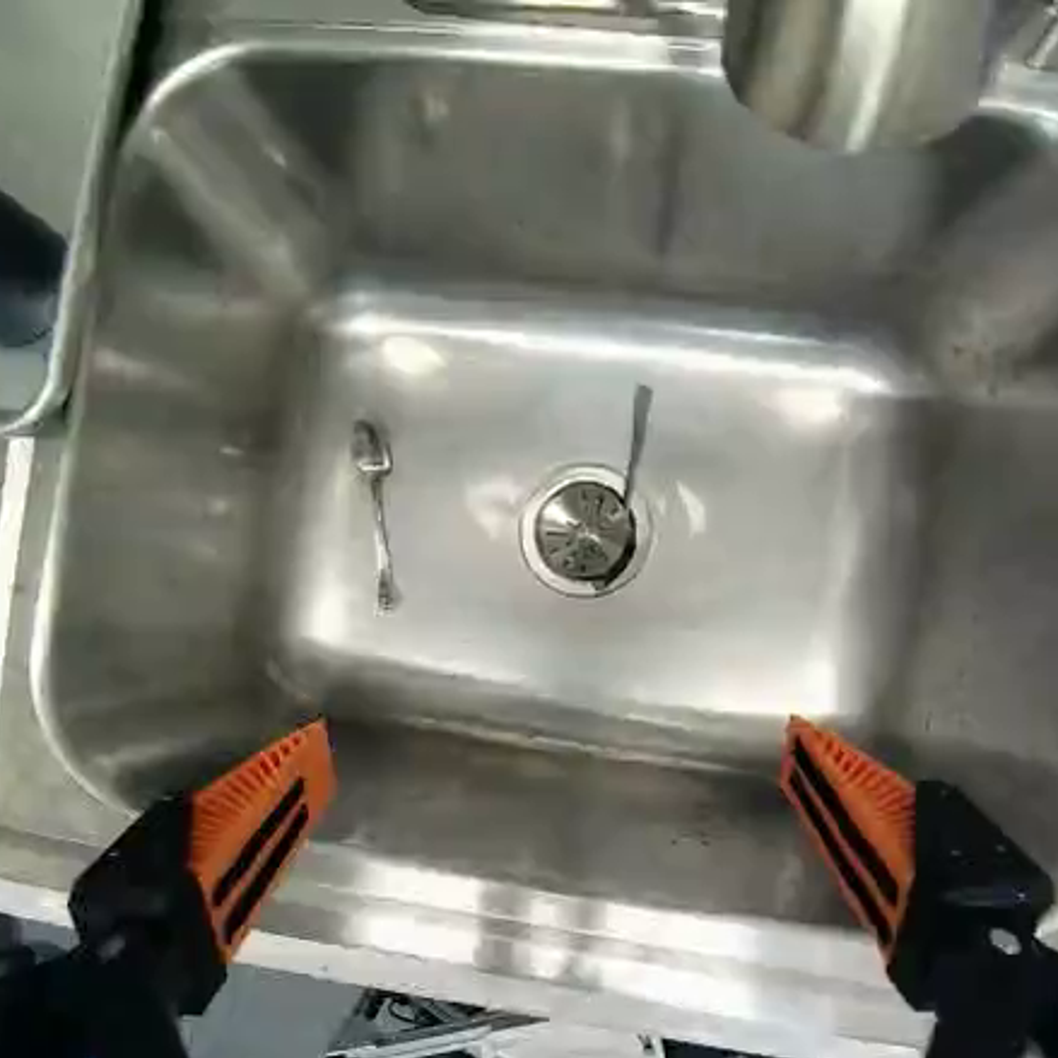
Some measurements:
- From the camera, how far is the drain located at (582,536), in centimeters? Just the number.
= 48.2
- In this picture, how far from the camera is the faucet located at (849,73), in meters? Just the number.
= 0.100
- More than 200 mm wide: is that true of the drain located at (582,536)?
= No
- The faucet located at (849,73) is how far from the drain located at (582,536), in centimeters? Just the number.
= 38.5
